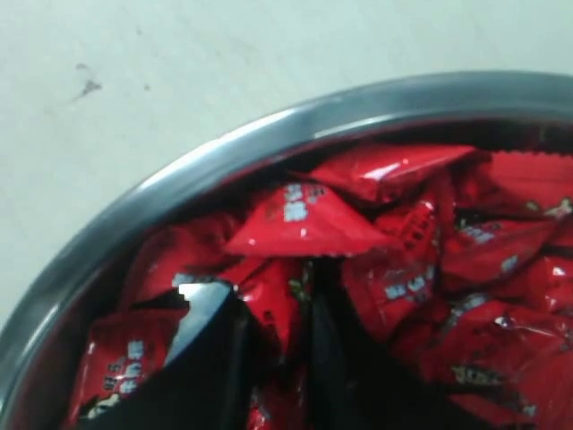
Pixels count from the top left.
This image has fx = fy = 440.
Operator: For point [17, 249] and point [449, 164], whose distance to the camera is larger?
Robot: point [17, 249]
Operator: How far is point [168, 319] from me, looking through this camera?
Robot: 10.7 centimeters
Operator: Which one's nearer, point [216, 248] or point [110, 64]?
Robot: point [216, 248]
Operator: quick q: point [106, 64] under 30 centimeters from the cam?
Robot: yes
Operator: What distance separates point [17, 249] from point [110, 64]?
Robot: 5.9 centimeters
